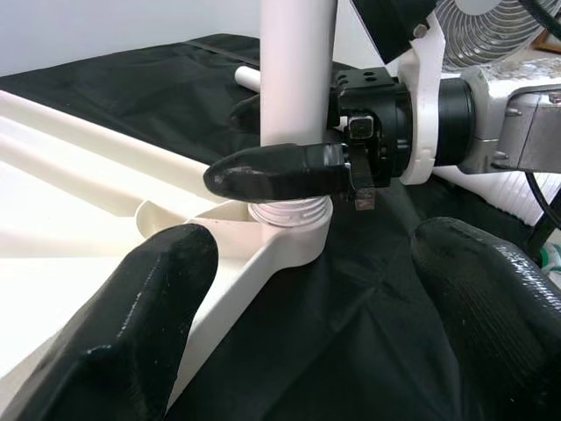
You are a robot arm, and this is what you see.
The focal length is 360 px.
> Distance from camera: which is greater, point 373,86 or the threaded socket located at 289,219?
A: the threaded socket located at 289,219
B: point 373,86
A
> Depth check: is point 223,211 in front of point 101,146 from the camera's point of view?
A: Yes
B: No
A
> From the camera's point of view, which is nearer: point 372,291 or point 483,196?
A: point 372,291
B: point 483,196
A
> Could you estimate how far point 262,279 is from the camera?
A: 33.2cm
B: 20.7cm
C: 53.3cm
B
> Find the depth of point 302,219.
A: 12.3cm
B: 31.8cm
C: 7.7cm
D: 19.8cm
D
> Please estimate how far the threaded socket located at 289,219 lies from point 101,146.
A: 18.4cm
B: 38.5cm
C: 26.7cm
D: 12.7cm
A
